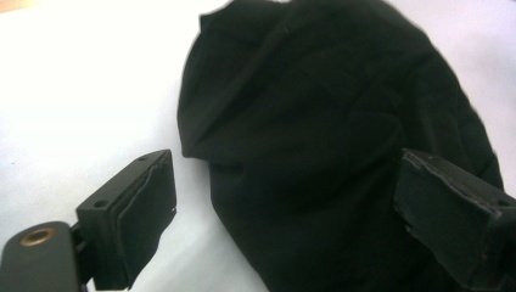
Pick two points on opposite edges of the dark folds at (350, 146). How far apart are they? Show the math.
Physical size ~ 15.4 cm
Edges: (181, 146), (489, 146)
Size in the image = 489 - 181 = 308 px
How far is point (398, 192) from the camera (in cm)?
8.9
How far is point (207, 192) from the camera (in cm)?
15.1
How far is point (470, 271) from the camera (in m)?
0.063
